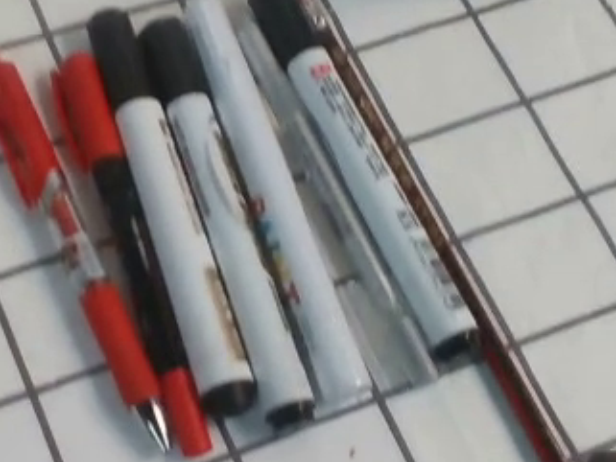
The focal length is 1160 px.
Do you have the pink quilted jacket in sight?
No
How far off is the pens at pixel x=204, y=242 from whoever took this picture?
14.3 inches
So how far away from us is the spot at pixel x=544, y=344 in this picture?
15.0 inches
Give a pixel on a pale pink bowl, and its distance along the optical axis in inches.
Not in the image
